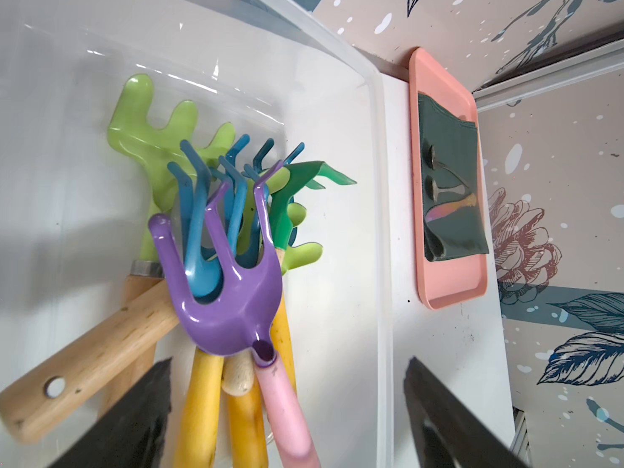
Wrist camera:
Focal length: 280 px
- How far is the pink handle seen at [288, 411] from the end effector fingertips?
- about 10.5 cm
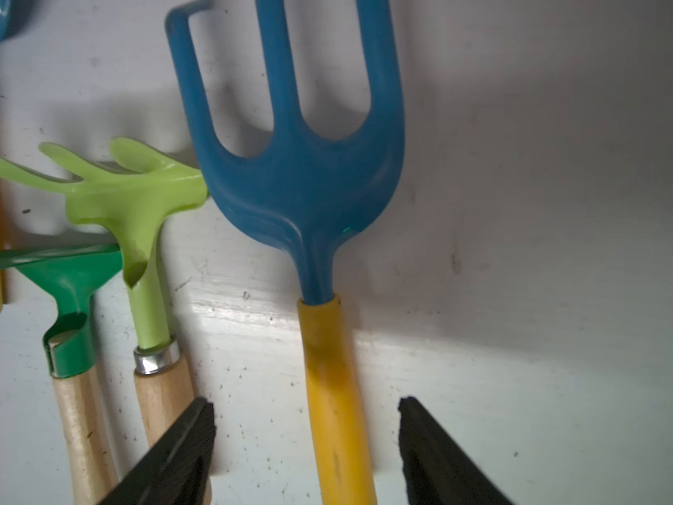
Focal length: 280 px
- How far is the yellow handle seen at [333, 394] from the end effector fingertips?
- about 2.2 cm
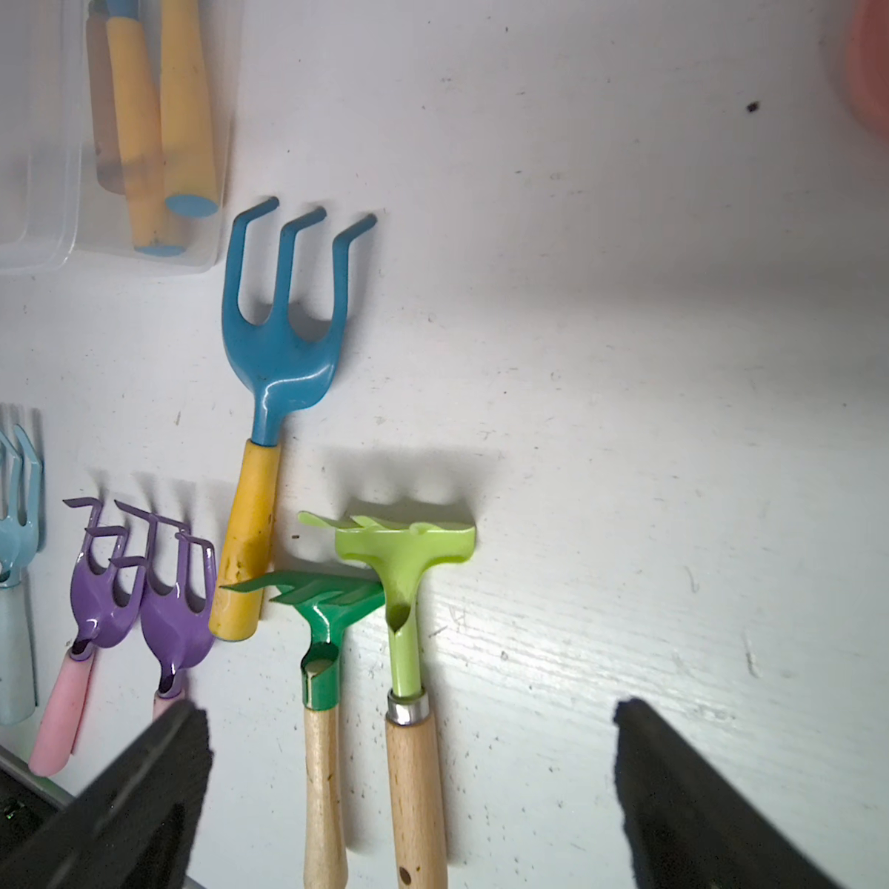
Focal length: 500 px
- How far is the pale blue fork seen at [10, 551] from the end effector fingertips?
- about 41.1 cm
